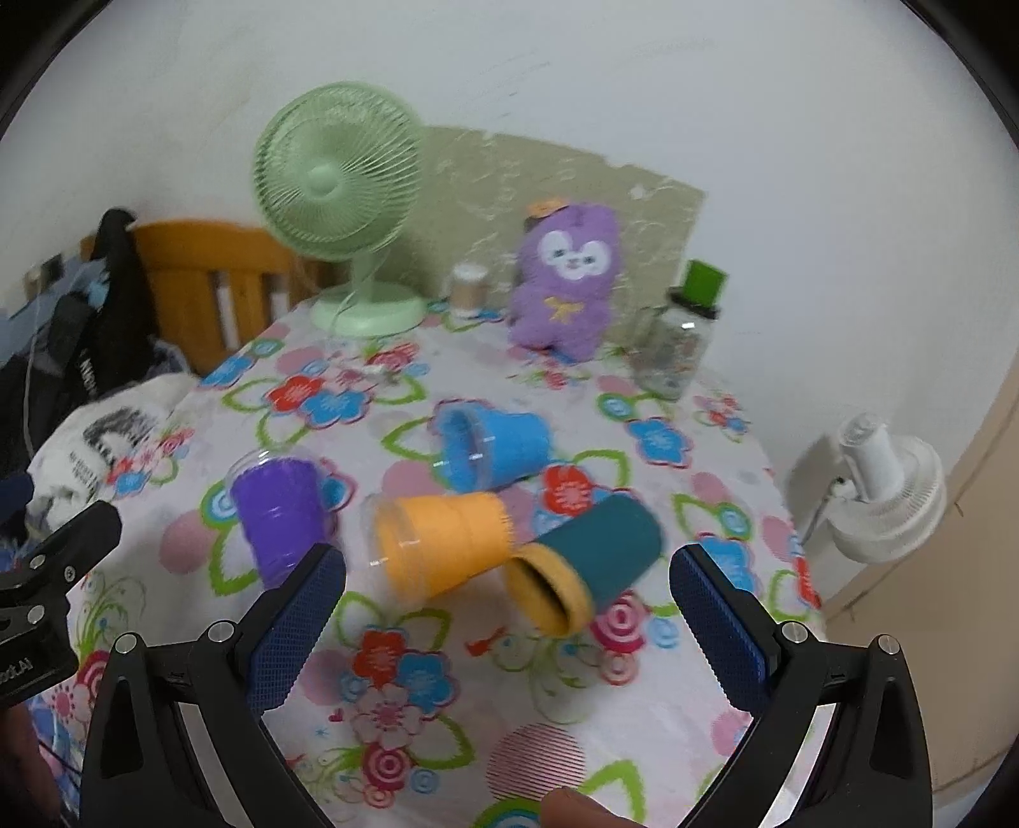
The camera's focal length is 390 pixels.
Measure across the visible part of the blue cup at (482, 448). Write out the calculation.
True size ≈ 9.4 cm
Edge pixels: (440, 448), (550, 448)
Apparent size = 550 - 440 = 110 px
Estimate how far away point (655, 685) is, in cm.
21.4
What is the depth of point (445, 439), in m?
0.335
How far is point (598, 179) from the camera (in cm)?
45.8
